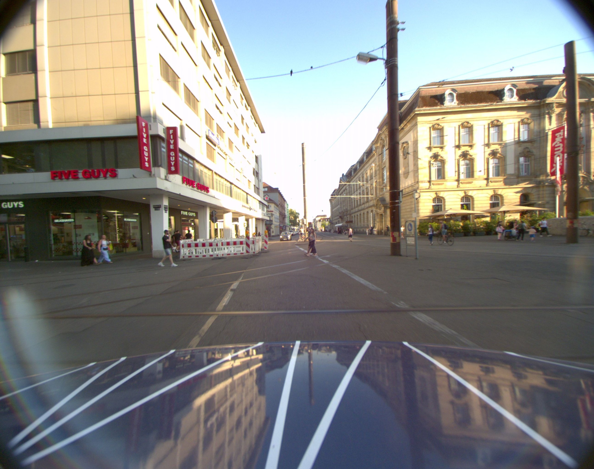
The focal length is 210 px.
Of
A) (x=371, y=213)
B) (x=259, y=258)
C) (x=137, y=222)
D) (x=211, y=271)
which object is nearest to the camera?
(x=211, y=271)

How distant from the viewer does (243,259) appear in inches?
482

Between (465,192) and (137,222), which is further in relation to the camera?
(465,192)

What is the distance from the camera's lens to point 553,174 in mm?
27018

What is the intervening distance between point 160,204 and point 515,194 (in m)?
40.9

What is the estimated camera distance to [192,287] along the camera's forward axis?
6.46 metres

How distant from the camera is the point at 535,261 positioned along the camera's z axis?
28.0ft

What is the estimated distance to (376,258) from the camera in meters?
10.9

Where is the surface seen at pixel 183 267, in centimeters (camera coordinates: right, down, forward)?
(-566, 153, 1027)

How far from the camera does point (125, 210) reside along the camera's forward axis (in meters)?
14.6

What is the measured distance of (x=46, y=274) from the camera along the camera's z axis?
9737 millimetres

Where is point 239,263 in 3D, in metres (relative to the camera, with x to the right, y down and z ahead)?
(-3.11, 1.39, 11.02)

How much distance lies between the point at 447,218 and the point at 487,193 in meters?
6.21

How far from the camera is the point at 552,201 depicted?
2748 cm

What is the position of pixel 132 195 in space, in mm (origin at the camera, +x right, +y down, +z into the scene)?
(-10024, -2512, 12639)

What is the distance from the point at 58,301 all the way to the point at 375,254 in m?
13.0

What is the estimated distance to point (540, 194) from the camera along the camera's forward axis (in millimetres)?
27868

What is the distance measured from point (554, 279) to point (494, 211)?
29.5 m

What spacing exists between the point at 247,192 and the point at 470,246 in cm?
2601

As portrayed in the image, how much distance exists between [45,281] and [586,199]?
5013 centimetres

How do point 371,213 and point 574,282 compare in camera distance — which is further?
point 371,213

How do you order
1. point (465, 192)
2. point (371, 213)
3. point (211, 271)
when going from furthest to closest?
point (371, 213)
point (465, 192)
point (211, 271)

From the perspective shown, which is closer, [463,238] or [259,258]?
[259,258]
